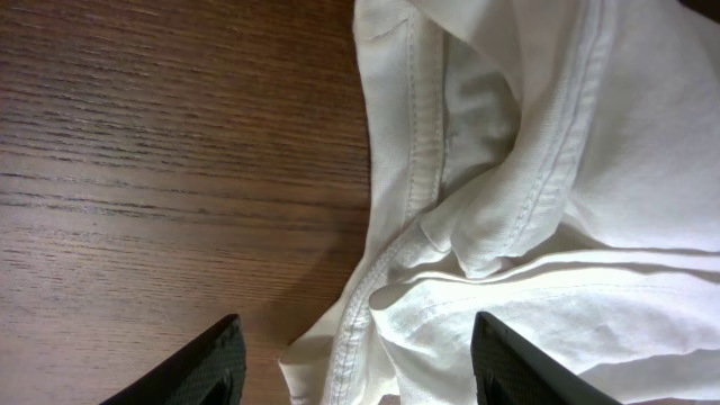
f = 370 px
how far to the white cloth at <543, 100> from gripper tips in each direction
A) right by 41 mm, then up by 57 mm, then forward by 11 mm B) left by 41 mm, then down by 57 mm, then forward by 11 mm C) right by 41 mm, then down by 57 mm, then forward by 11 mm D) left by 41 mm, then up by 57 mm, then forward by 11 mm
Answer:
A
